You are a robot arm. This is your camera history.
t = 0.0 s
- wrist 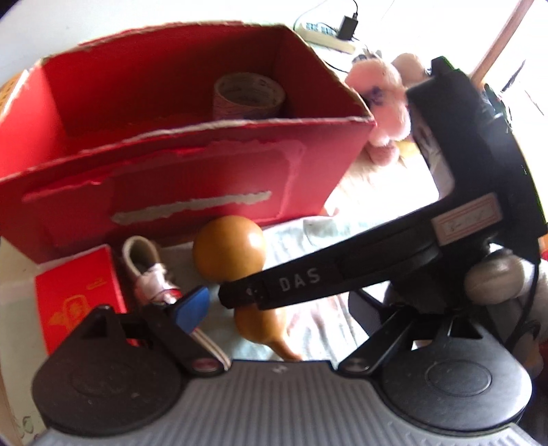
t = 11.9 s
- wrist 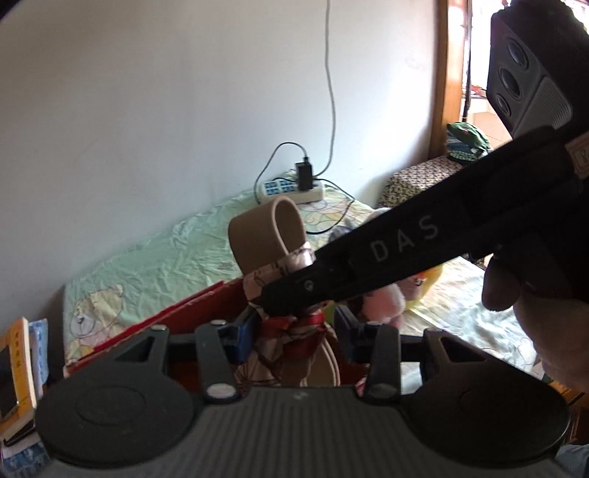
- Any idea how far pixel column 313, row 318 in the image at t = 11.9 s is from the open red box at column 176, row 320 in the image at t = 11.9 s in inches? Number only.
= 7.9
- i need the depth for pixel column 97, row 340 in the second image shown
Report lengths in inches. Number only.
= 13.9
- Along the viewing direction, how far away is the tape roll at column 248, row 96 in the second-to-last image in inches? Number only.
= 11.8
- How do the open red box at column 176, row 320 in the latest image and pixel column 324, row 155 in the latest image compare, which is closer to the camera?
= open red box at column 176, row 320 in the latest image
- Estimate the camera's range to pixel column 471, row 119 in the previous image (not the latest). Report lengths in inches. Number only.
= 3.0
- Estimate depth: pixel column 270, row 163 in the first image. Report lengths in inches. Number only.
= 6.3
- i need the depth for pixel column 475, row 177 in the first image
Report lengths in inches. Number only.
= 3.1
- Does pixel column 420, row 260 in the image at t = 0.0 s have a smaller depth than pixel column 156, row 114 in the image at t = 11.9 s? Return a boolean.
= true
